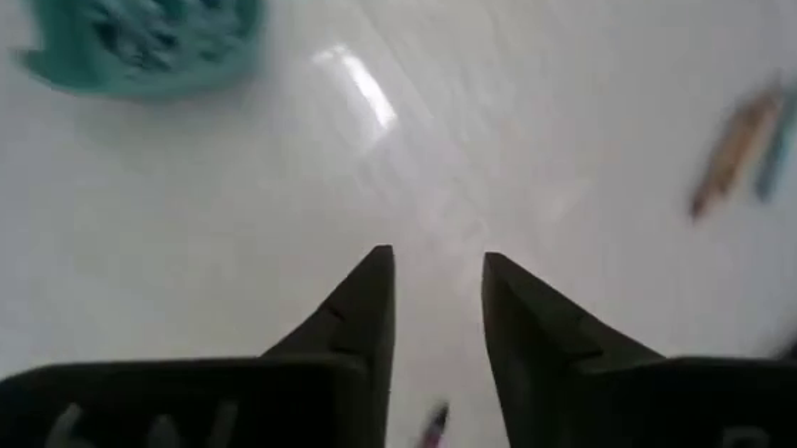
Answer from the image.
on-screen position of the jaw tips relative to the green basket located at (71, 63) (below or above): below
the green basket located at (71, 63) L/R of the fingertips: left
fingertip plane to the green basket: 122 millimeters
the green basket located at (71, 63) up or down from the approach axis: up
